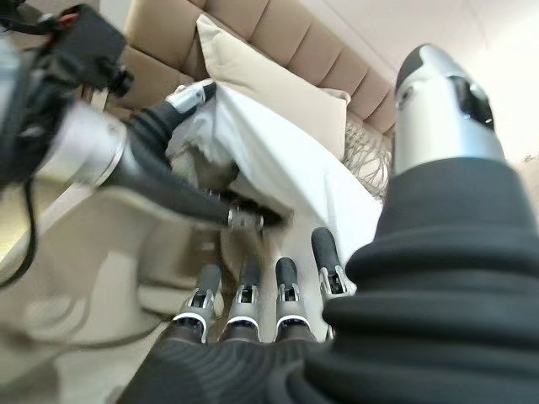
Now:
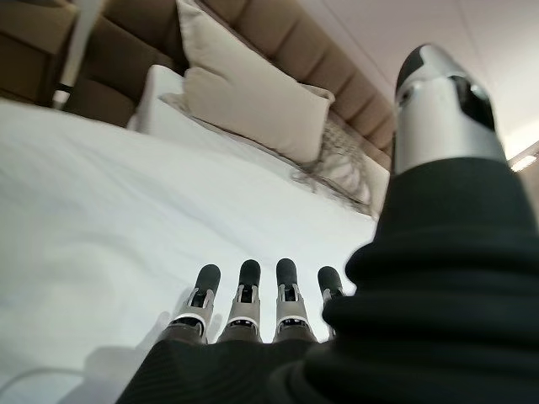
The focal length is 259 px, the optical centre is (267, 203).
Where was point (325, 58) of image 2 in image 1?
[338, 61]
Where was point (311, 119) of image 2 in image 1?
[332, 120]
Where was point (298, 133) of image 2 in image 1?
[322, 135]
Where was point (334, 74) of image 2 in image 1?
[348, 75]
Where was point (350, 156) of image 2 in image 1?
[376, 152]
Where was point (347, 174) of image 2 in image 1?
[375, 171]
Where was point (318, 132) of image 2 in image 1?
[340, 132]
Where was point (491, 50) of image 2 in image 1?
[499, 34]
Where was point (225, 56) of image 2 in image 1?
[246, 68]
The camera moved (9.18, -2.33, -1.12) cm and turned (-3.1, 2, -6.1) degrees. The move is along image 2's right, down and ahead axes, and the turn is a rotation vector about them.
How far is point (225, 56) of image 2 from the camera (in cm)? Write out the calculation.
In image 1: (246, 68)
Lens distortion: small
Corrected for the turn = (246, 68) rotated by (3.1, -2, 6.1) degrees = (252, 47)
Parallax in x = 252 - 225 = 27 px
Pixels from centre = 252 - 267 = -15 px
Depth = (focal length · move right - pixels from centre · move ahead) / parallax = (259 · 9.18 - (-15) · (-1.12)) / 27 = (2377.62 - 16.8) / 27 = 2360.82 / 27 = 87.4 cm
